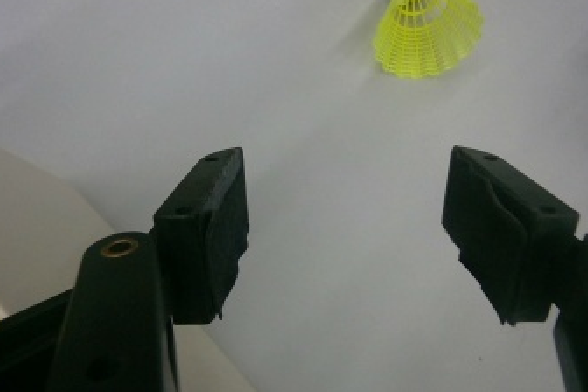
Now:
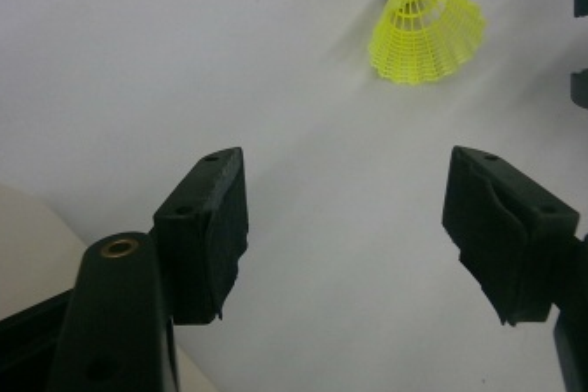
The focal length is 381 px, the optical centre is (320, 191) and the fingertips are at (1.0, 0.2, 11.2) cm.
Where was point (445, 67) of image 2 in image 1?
[446, 62]
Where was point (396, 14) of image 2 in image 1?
[399, 12]
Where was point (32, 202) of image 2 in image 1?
[61, 183]
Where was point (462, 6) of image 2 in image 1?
[462, 3]
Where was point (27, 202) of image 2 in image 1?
[57, 183]
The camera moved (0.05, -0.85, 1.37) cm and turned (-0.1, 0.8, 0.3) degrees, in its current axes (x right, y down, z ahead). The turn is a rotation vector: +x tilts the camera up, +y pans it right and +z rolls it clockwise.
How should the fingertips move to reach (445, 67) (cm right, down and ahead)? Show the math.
Match in image 1: (446, 62)
Lens distortion: small
Corrected for the turn = (446, 62) rotated by (0.1, -0.8, -0.3) degrees = (440, 61)
Disparity in y = 61 − 67 = -6 px, too small to triangulate
Depth ≈ 24.2 cm
Right of the camera = (x − centre x) × depth ÷ focal length = (445 − 320) × 24.2 ÷ 381 = 7.9 cm
Down from the camera = (y − centre y) × depth ÷ focal length = (67 − 191) × 24.2 ÷ 381 = -7.9 cm
From the fingertips = (right, down, depth) − fingertips = (7.9, -7.9, 24.2) − (1.0, 0.2, 11.2) = (6.9, -8.1, 13.0) cm
Between the fingers? no
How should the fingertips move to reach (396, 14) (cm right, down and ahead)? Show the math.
Match in image 1: (399, 12)
Lens distortion: small
Corrected for the turn = (399, 12) rotated by (0.1, -0.8, -0.3) degrees = (393, 11)
Disparity in x = 393 − 396 = -3 px, too small to triangulate
Depth ≈ 24.5 cm
Right of the camera = (x − centre x) × depth ÷ focal length = (396 − 320) × 24.5 ÷ 381 = 4.9 cm
Down from the camera = (y − centre y) × depth ÷ focal length = (14 − 191) × 24.5 ÷ 381 = -11.4 cm
From the fingertips = (right, down, depth) − fingertips = (4.9, -11.4, 24.5) − (1.0, 0.2, 11.2) = (3.9, -11.6, 13.3) cm
Between the fingers? no
